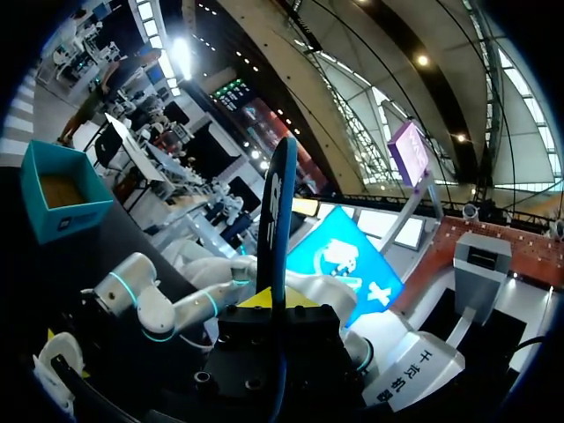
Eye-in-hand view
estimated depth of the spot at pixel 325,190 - 669.3 centimeters
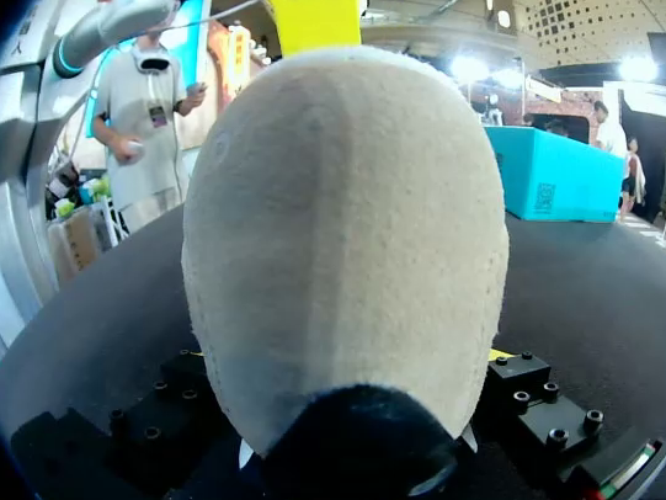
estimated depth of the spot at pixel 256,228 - 4.3 centimeters
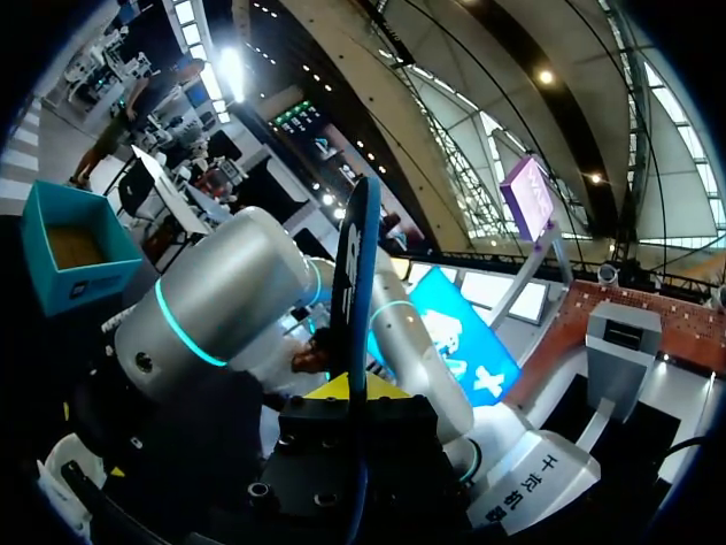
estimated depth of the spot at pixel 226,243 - 15.7 centimeters
